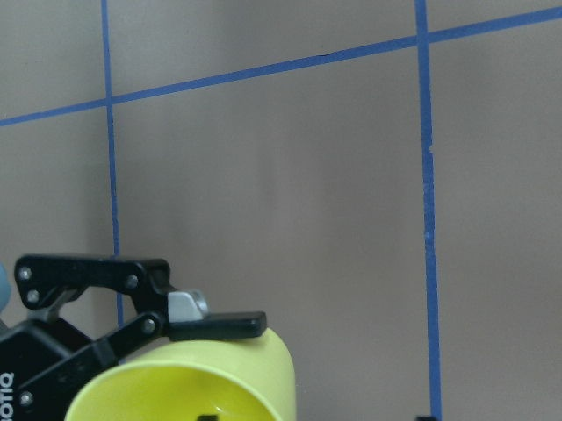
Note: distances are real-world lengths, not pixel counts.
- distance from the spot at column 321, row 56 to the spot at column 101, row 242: 15.1 in
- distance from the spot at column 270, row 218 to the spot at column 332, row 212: 2.8 in
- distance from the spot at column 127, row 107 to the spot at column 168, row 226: 6.6 in
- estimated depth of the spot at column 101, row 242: 22.1 in
